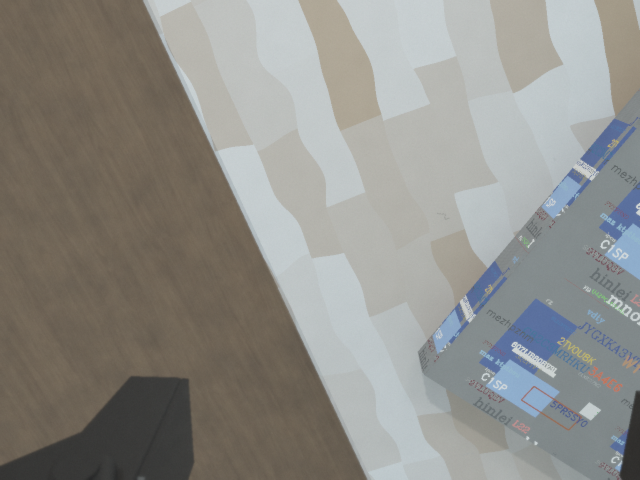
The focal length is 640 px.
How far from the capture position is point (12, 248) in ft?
3.740

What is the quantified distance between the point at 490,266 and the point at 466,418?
0.224 feet

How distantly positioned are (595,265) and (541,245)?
0.068 feet

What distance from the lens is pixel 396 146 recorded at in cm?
22.6

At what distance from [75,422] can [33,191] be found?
47.4 centimetres

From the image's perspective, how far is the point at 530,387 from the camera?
0.239m

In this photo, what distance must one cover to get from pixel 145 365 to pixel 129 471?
3.945 ft

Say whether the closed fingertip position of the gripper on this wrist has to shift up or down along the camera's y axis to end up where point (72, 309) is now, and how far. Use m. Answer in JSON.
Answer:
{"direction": "down", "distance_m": 0.102}

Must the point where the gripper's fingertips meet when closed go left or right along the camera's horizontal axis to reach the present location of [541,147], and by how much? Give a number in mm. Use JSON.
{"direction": "right", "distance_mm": 66}

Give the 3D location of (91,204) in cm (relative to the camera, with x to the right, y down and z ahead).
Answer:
(-39.7, -6.2, 110.6)

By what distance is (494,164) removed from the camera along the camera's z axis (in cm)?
22.7

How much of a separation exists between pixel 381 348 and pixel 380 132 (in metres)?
0.086

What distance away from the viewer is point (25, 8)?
39.36 inches

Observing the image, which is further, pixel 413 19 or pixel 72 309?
pixel 72 309

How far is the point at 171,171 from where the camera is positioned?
108.1 cm

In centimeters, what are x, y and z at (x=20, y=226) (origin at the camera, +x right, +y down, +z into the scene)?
(-52.9, -2.4, 112.5)

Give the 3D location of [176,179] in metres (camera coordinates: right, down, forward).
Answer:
(-0.245, -0.103, 1.085)

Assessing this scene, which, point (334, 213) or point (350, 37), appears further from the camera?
point (334, 213)

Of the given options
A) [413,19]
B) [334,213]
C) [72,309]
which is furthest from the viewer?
[72,309]

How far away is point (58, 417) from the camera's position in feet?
4.133

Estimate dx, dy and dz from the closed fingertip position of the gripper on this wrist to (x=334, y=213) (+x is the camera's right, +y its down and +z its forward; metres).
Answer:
(-0.007, -0.036, 0.145)

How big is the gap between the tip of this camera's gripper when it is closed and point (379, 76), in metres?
0.153

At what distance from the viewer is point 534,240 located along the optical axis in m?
0.220

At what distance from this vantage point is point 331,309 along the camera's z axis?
24.9 centimetres

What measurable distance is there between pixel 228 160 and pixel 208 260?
0.921 m

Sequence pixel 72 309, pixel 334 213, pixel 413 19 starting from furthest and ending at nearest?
pixel 72 309
pixel 334 213
pixel 413 19
